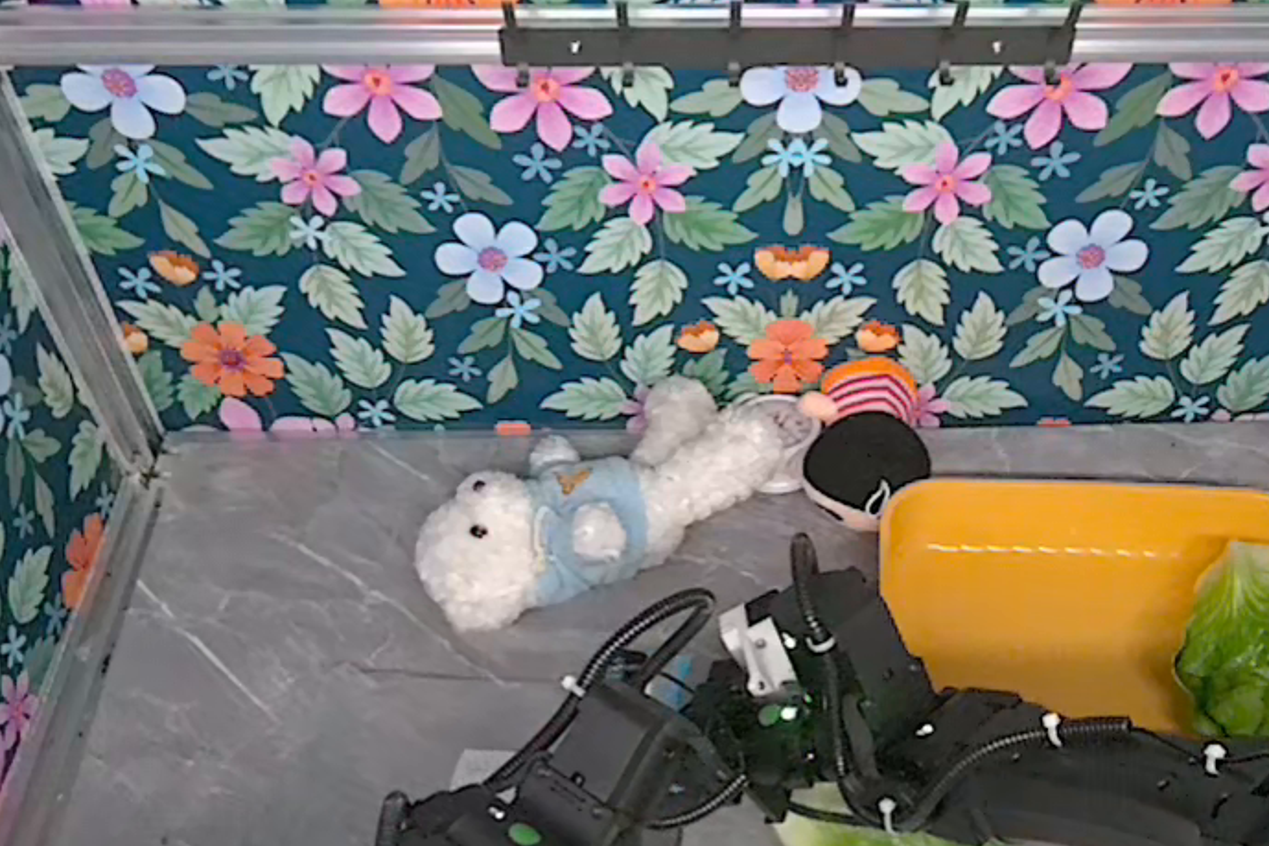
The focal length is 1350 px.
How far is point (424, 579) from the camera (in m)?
1.056
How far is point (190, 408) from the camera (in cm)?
124.7
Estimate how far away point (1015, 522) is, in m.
1.114
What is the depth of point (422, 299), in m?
1.158
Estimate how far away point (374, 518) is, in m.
1.174
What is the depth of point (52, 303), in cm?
111.4
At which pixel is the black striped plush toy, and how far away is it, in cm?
(866, 439), 113.4 cm
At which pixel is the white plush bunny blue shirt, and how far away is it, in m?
(490, 548), 1.045 m
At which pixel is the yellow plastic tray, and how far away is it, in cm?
(1061, 588), 110.8 cm
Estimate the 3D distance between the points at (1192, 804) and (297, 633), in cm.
75.9
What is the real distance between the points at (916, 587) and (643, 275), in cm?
34.6
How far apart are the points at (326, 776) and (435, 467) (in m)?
0.330
